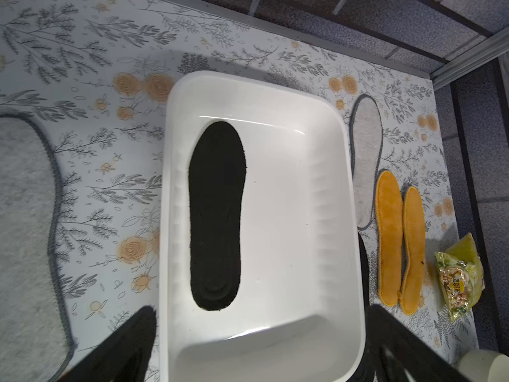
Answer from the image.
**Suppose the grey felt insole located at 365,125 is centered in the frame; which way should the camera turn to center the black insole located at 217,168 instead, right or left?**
left

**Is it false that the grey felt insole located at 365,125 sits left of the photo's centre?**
yes

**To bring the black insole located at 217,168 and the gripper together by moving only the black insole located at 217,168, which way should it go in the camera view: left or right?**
right

